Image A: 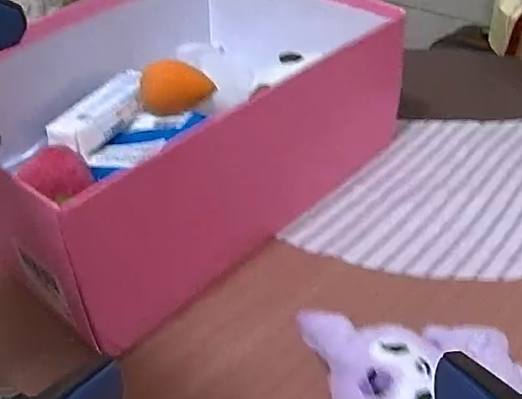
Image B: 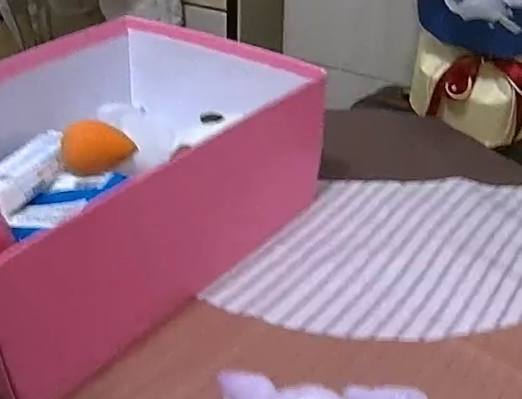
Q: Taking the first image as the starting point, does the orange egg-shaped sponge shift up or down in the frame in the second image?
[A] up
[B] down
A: B
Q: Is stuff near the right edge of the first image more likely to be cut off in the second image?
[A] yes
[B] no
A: B
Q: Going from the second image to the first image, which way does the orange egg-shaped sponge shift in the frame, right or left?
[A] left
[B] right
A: B
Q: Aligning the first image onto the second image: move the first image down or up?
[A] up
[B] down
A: B
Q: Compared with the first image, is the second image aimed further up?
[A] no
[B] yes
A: B
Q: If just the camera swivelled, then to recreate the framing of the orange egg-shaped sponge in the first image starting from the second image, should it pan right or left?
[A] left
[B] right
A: A
